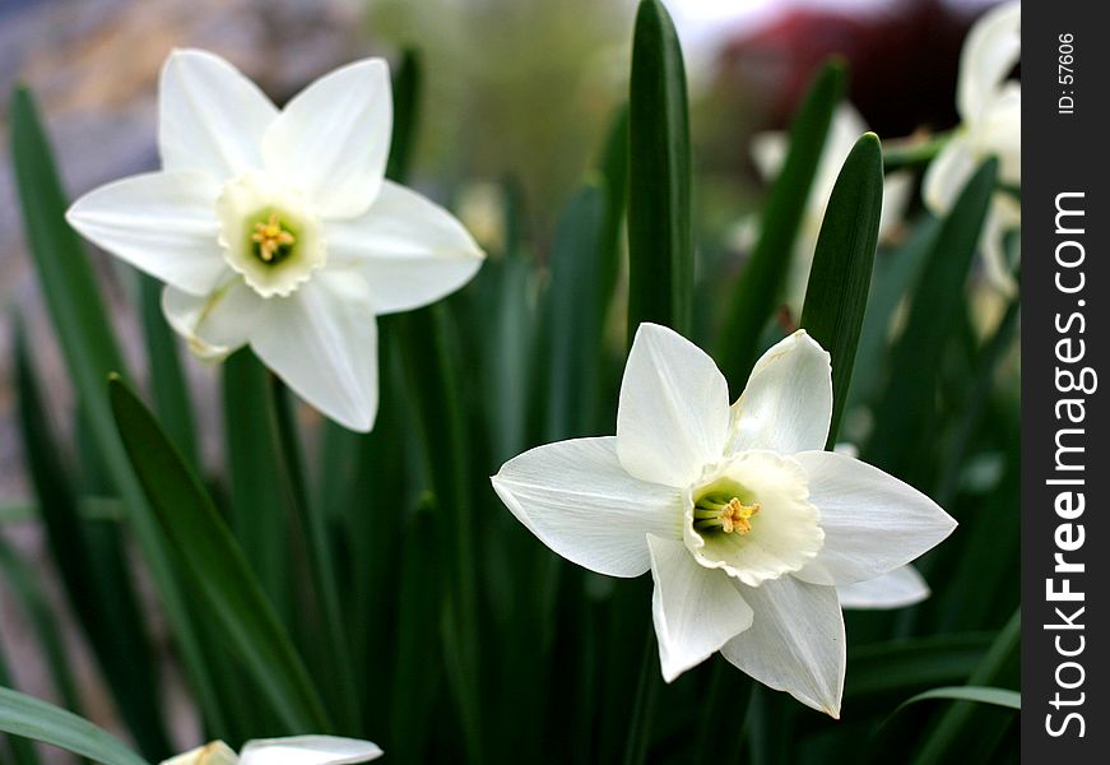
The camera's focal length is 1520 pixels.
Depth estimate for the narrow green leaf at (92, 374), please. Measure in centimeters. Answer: Its depth is about 33.6cm.
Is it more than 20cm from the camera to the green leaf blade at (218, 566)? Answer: yes
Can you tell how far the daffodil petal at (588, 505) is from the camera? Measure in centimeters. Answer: 24.2cm.
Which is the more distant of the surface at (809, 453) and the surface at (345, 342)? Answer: My answer is the surface at (345, 342).
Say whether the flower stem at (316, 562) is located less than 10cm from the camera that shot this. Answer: no
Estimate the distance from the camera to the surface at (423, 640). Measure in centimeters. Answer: The depth is 31.8cm.
